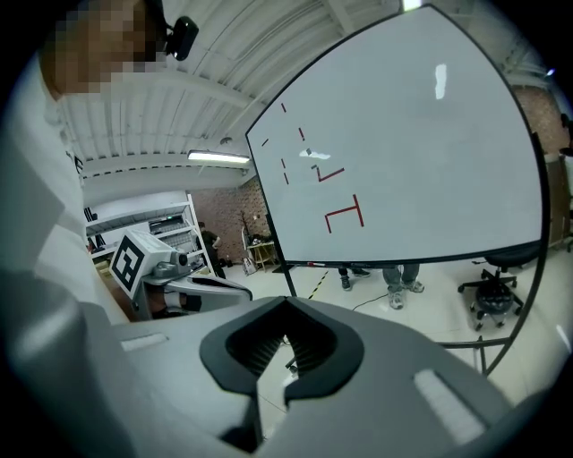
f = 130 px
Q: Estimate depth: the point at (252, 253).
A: 3.67 m
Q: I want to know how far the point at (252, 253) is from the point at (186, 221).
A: 1.89 m
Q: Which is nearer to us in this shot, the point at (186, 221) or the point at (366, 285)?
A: the point at (366, 285)
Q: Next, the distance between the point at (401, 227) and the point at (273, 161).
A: 0.66 m
